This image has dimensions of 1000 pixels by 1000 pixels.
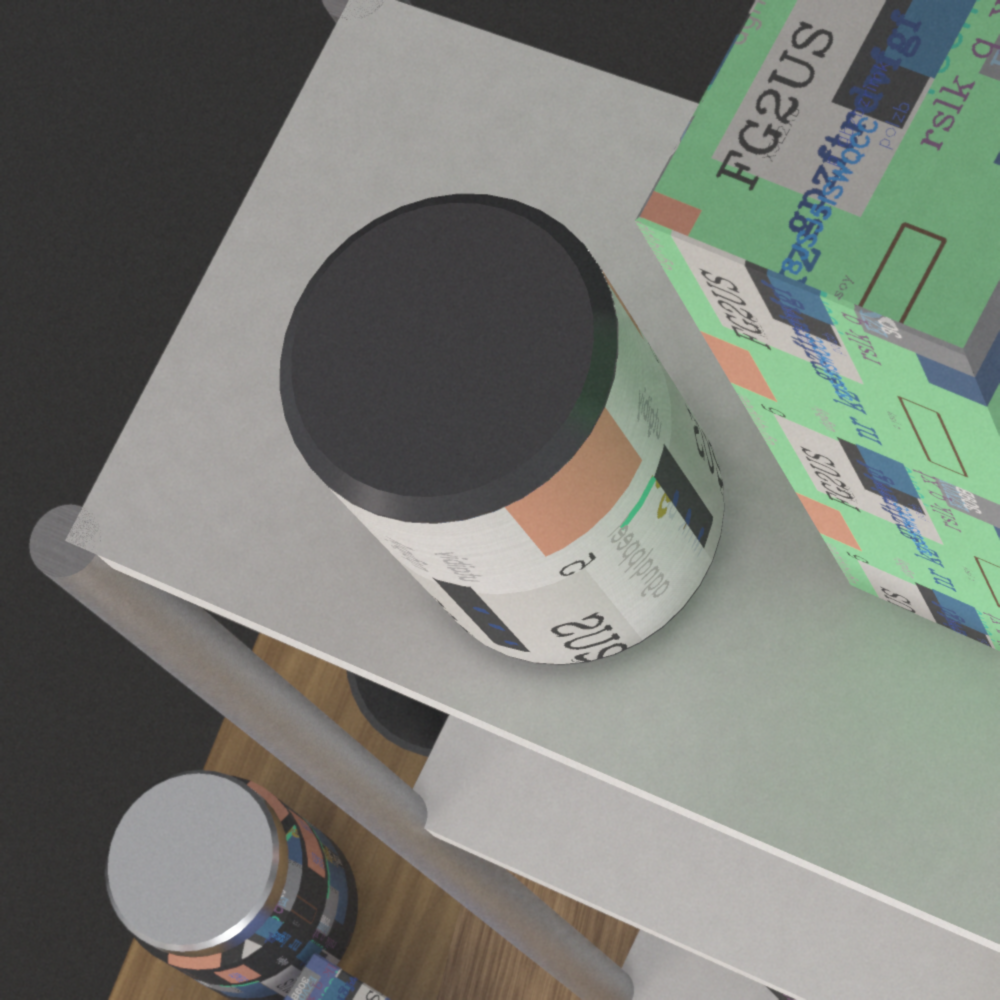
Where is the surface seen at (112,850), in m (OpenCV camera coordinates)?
(-0.150, 0.136, 1.336)

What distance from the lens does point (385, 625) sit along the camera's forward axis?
0.823 m

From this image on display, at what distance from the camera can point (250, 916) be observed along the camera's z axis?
131.2 centimetres

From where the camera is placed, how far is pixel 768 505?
80.6cm

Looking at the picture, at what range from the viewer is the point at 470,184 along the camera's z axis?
0.856m

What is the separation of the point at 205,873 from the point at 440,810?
0.809 ft

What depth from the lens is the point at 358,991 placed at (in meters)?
1.342

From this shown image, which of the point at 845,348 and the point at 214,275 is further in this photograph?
the point at 214,275

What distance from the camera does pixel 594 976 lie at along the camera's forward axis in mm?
1297

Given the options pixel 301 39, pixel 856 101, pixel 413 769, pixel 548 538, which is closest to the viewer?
pixel 856 101

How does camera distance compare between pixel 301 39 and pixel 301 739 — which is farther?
pixel 301 39

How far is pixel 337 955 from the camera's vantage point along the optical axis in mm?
1386

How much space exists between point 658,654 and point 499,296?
11.9cm

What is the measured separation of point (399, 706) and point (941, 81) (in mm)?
806

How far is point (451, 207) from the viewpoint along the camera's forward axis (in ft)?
2.392

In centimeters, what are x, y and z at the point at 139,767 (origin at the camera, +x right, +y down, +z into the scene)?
(-22.8, 16.9, 218.4)

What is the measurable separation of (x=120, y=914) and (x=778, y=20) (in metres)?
0.782

